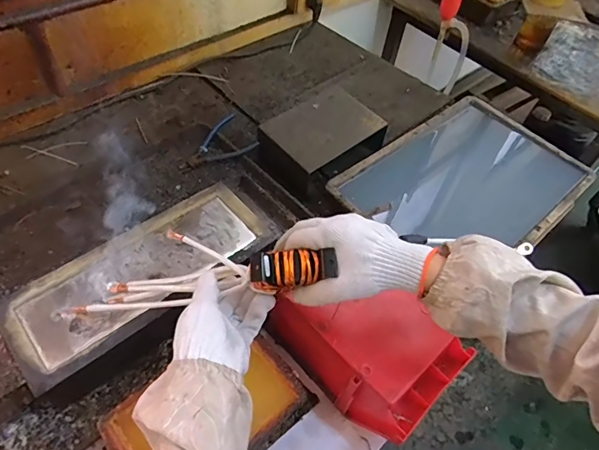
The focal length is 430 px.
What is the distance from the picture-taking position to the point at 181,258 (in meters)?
0.58

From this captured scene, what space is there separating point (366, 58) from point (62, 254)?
82.6 cm

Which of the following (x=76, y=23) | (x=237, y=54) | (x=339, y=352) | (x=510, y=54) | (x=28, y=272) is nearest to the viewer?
(x=339, y=352)

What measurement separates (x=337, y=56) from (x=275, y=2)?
215 millimetres

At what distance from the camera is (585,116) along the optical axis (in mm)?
1061

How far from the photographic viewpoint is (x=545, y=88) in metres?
1.10

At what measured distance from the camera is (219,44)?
1041mm

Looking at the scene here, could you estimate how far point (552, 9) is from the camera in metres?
1.10

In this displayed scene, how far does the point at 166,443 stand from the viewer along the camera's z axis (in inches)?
12.79

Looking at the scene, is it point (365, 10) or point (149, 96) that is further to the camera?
point (365, 10)

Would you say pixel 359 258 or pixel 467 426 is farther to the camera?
pixel 467 426

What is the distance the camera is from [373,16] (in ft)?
4.33

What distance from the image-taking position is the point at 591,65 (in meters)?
1.15

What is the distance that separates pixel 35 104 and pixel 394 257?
81.4cm

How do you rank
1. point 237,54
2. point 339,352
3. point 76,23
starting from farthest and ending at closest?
point 237,54, point 76,23, point 339,352

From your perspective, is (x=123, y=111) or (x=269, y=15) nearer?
(x=123, y=111)

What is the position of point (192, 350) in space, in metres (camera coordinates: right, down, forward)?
(-0.093, 0.109, 0.371)

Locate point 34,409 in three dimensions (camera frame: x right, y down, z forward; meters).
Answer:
(-0.324, 0.226, 0.522)

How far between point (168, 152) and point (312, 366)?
485 mm

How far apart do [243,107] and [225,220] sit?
416 millimetres

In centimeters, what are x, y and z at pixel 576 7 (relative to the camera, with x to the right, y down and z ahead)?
(72.9, -57.2, 112.2)

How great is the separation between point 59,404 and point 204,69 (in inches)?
29.94

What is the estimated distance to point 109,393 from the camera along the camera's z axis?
0.54m
